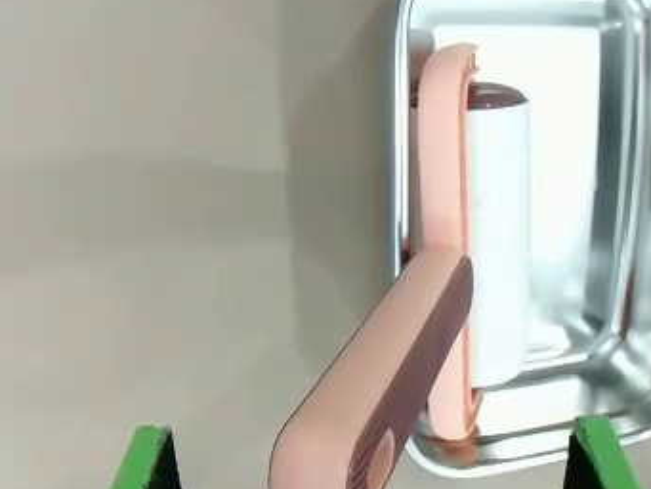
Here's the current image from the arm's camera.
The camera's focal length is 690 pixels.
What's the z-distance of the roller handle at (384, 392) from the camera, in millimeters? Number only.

136

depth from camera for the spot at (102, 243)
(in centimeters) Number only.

24.8

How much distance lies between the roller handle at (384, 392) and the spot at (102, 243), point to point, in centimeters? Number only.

15.0

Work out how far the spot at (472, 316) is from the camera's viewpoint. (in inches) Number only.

8.8

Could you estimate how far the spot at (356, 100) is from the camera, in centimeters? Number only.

24.7

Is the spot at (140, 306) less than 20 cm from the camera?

no

